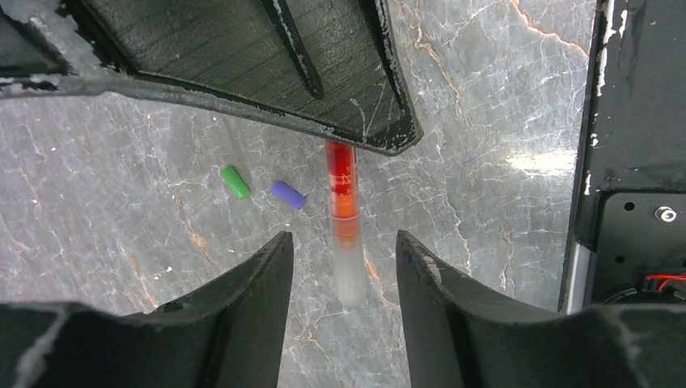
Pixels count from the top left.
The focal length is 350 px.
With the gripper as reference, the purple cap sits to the left.
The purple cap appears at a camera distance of 30.4 cm.
